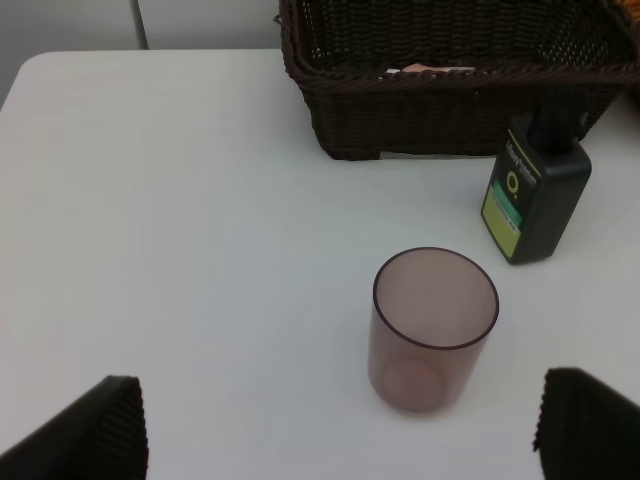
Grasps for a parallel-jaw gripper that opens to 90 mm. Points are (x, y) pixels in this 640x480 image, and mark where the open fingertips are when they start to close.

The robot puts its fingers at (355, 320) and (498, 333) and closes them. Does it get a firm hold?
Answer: Yes

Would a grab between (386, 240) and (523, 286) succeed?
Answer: No

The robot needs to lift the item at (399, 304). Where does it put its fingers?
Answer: [[353, 299], [506, 345]]

